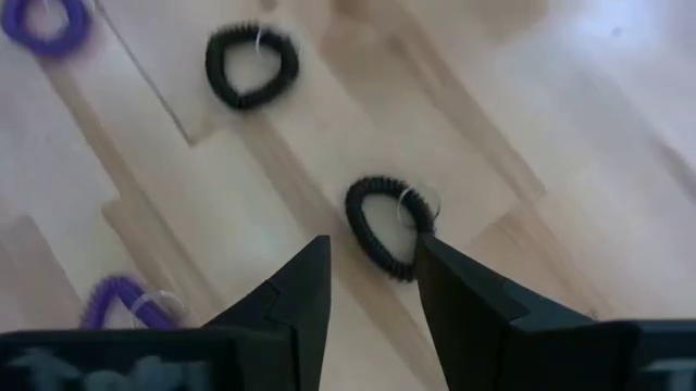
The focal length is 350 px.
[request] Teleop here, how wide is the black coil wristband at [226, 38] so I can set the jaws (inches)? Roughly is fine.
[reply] approximately 2 inches
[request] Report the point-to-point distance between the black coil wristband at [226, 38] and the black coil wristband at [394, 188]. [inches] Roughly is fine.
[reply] approximately 5 inches
